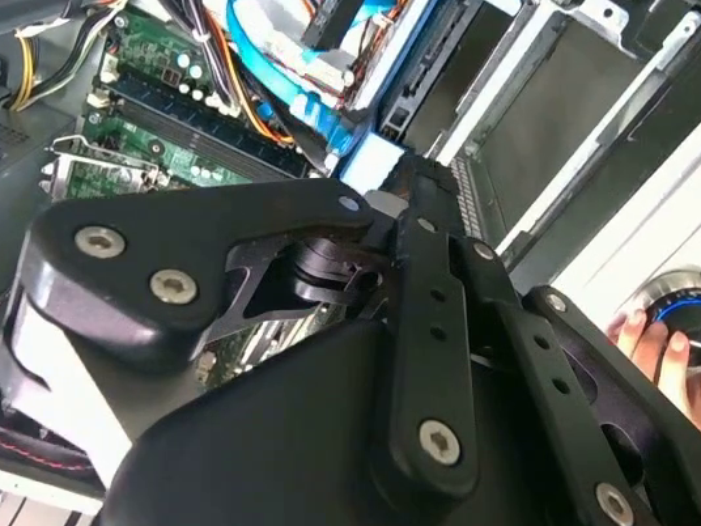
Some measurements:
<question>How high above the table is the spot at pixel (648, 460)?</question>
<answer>0.289m</answer>
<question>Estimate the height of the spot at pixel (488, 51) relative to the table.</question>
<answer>0.154m</answer>
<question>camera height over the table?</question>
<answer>0.347m</answer>
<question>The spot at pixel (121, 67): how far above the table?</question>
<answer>0.016m</answer>
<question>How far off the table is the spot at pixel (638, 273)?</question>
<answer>0.000m</answer>
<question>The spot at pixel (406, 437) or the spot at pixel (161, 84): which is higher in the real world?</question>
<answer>the spot at pixel (406, 437)</answer>
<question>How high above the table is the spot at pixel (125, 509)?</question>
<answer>0.320m</answer>
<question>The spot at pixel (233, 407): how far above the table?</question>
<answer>0.306m</answer>
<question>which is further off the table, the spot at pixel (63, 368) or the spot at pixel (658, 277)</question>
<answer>the spot at pixel (63, 368)</answer>
